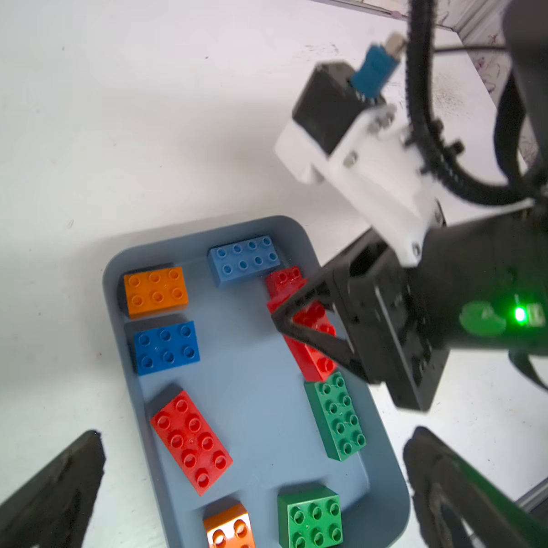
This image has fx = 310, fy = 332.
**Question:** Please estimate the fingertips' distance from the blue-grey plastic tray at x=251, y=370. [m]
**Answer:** I estimate 0.19 metres.

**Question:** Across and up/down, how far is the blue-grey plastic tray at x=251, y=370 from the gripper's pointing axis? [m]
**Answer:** It's 0.01 metres left and 0.12 metres down.

